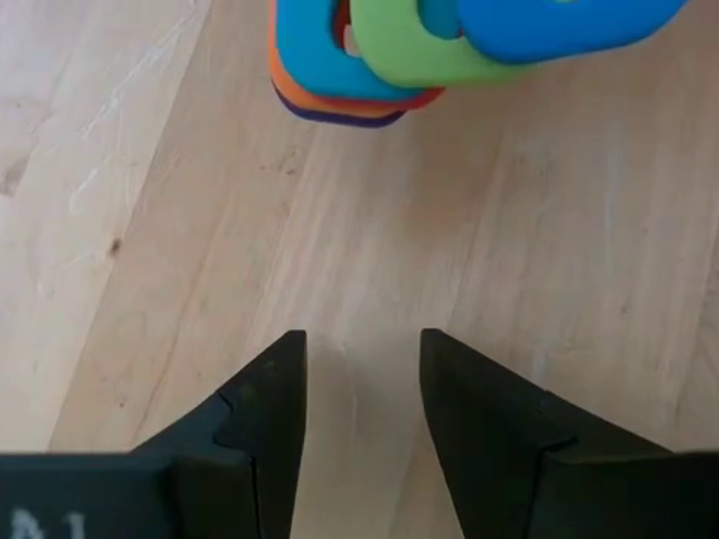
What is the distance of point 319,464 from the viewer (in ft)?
0.36

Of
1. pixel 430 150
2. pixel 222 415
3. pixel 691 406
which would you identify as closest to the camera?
pixel 222 415

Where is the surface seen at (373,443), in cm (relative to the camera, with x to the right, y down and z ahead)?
(0.3, 3.9, 11.0)

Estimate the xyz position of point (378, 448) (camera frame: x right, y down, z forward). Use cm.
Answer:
(0.4, 4.0, 10.9)

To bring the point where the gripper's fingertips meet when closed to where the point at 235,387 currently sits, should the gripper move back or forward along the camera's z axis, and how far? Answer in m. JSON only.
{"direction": "back", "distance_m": 0.034}

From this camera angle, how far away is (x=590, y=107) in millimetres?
115

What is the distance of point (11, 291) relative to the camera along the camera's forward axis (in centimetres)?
14.0

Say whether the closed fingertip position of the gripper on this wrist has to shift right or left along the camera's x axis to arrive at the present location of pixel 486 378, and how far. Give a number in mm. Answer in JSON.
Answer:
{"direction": "right", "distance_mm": 20}

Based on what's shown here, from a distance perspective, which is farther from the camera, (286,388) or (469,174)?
(469,174)

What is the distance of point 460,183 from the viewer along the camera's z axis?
118mm

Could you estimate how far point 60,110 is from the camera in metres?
0.15

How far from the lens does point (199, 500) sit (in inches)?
1.58

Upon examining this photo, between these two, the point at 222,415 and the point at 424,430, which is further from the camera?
the point at 424,430

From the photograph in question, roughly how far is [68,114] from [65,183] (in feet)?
0.08

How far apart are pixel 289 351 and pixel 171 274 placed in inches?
2.17

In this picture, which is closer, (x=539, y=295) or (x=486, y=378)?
(x=486, y=378)

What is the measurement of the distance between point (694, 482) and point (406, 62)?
0.191ft

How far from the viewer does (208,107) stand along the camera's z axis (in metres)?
0.14

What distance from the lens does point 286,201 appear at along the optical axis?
126mm

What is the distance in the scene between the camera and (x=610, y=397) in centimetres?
10.2

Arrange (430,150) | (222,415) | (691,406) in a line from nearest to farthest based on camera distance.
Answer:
(222,415)
(691,406)
(430,150)

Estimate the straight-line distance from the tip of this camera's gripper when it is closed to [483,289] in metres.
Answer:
0.03

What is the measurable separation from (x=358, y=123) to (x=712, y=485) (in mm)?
75

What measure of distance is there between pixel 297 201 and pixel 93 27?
3.92 inches

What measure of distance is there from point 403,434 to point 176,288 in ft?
0.23

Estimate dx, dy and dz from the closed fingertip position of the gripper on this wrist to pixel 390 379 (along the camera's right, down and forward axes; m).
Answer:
(0.006, 0.005, 0.002)

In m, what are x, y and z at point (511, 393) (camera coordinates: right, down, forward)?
(0.023, 0.019, 0.076)
